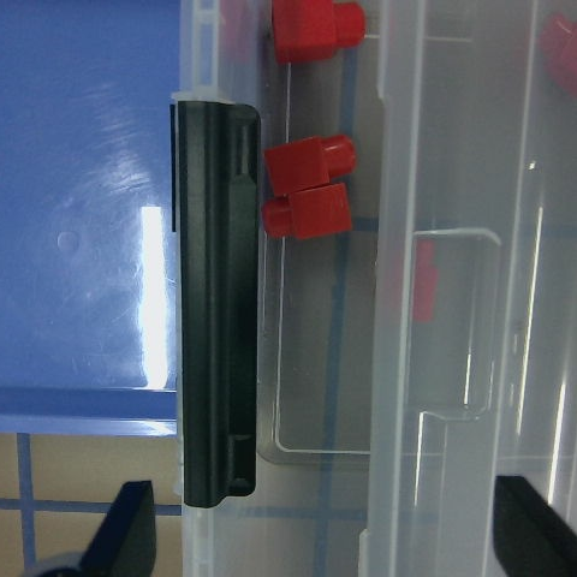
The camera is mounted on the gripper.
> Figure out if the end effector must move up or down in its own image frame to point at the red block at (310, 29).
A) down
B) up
B) up
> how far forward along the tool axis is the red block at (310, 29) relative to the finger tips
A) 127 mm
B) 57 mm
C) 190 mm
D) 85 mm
C) 190 mm
